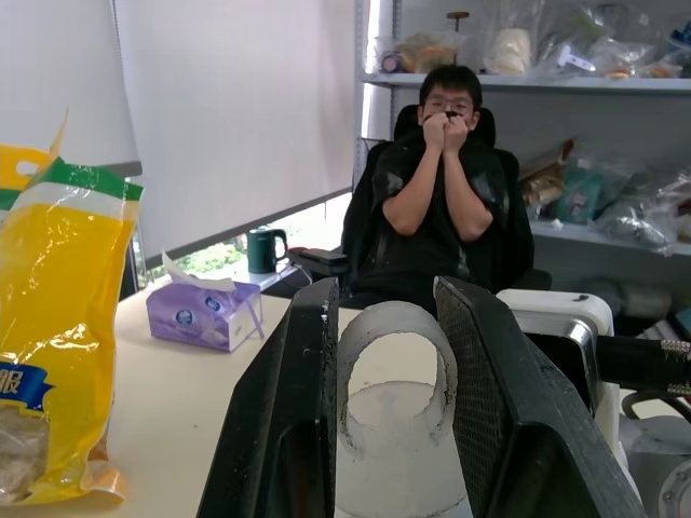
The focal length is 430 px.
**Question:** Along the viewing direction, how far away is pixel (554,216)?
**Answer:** I'd say 1.456 m.

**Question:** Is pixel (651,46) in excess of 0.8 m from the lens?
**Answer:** yes

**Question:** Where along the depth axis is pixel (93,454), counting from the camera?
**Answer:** About 0.349 m from the camera.

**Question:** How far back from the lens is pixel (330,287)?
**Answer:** Roughly 0.094 m from the viewpoint.

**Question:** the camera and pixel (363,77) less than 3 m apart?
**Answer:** yes

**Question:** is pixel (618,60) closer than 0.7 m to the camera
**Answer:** no

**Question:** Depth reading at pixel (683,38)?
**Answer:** Its depth is about 1.154 m.

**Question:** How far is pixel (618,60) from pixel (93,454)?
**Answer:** Approximately 1.473 m.

